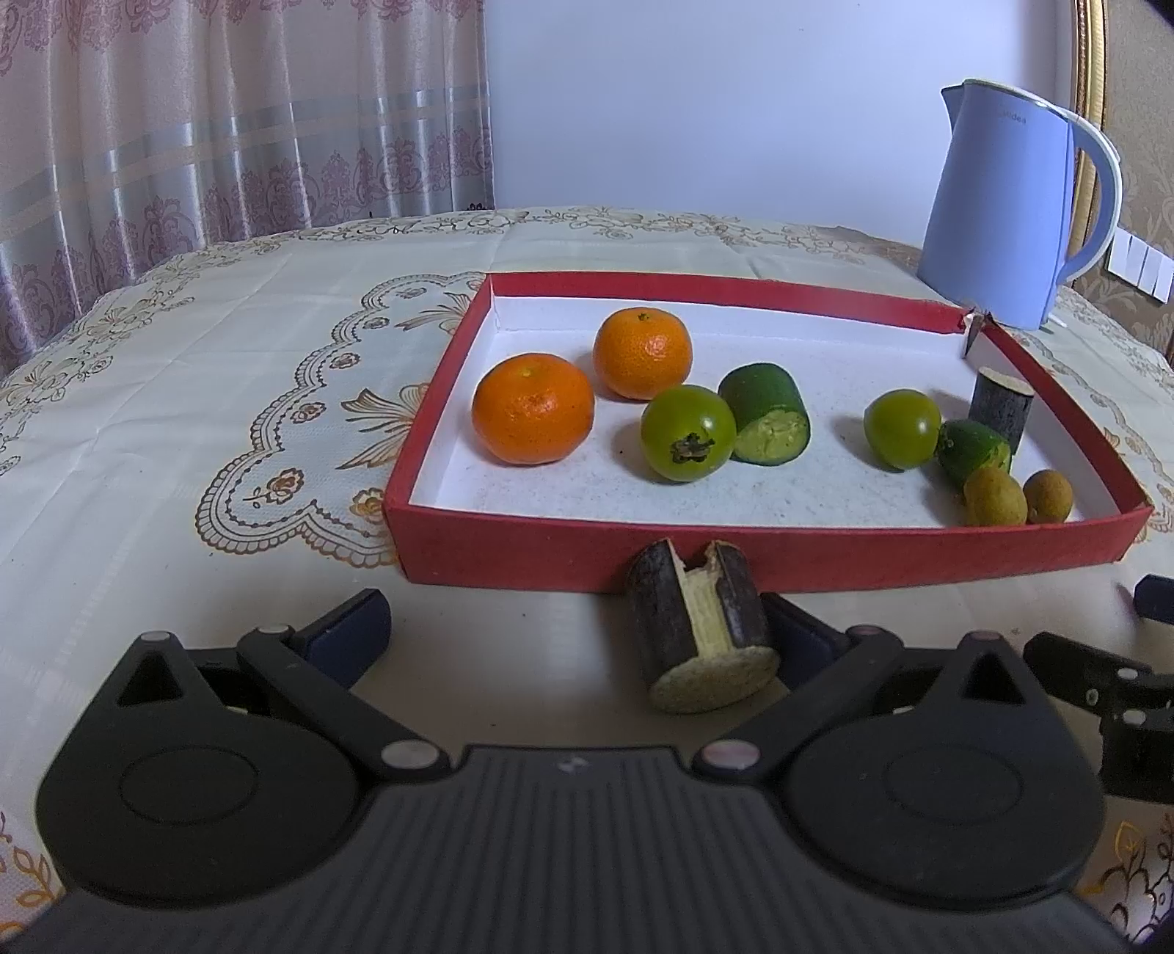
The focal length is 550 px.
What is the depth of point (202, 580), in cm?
15.8
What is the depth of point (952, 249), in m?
0.397
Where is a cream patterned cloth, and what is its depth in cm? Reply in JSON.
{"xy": [197, 455], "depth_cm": 21.4}
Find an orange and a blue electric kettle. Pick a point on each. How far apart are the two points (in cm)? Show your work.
Orange: pixel (536, 402), depth ≈ 19.1 cm
Blue electric kettle: pixel (1000, 220), depth ≈ 34.5 cm
Offset across the image ≈ 44.8 cm
Depth offset = 34.5 - 19.1 = 15.4 cm
Total distance = √(offset across the image² + depth offset²) = √(44.8² + 15.4²) = 47.4 cm
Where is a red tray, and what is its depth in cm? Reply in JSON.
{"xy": [458, 544], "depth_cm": 14.9}
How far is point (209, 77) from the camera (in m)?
0.549
